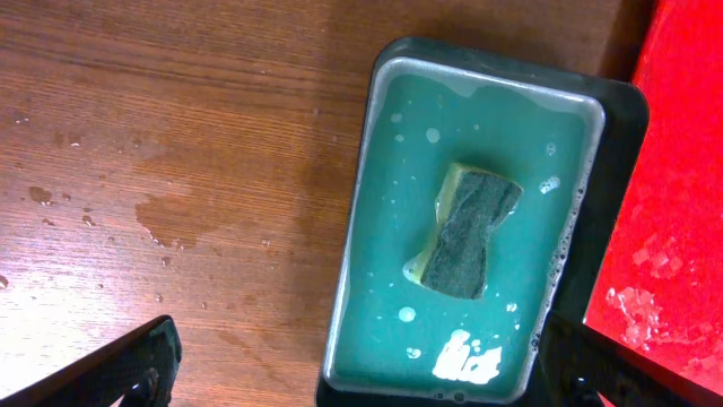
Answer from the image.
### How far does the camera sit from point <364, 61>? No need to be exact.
Looking through the camera, point <364, 61> is about 25 cm away.

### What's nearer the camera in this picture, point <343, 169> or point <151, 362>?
Depth-wise, of point <343, 169> and point <151, 362>, the nearer is point <151, 362>.

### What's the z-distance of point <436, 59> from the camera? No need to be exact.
As far as I can tell, point <436, 59> is 24 cm from the camera.

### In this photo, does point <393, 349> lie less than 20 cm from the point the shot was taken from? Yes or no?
No.

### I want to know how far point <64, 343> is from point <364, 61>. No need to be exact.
The segment joining point <64, 343> and point <364, 61> has a length of 31 cm.

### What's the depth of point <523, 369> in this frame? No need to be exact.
Looking through the camera, point <523, 369> is about 31 cm away.

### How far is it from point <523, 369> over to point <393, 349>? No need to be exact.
A straight line from point <523, 369> to point <393, 349> would be 12 cm long.

